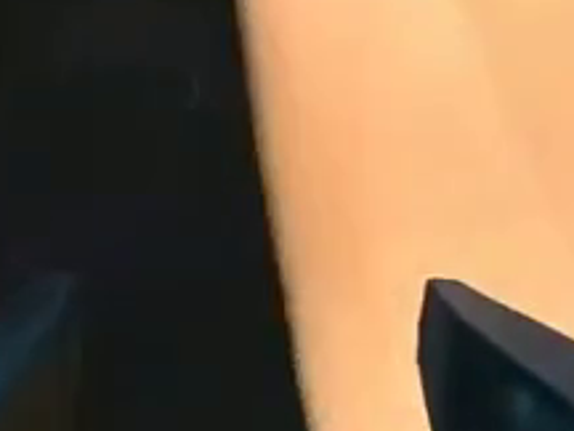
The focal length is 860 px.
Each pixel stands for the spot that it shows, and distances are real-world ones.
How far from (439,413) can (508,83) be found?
5.5 centimetres

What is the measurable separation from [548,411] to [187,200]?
6.5 cm

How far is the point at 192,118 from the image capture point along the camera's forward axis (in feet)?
0.415

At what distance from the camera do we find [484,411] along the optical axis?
0.090 m

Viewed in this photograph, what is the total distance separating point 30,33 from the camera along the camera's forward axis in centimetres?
12.0

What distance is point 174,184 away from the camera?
12.8 centimetres

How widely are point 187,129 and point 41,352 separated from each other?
0.053 m

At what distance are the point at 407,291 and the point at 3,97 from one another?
0.068m

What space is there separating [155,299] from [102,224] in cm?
1.4

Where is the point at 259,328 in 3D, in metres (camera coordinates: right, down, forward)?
(-0.005, 0.017, 0.134)

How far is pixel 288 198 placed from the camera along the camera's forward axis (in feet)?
0.430

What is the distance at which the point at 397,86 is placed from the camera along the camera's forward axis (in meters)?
0.131

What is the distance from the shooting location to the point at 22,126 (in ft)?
0.402

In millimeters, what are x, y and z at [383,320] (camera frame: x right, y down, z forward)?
(14, 16, 137)

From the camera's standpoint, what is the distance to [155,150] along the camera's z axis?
127 millimetres

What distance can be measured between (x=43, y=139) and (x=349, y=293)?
0.170 ft

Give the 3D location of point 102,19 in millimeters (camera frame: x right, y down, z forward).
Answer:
(-27, -28, 122)

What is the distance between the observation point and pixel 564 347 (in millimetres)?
90
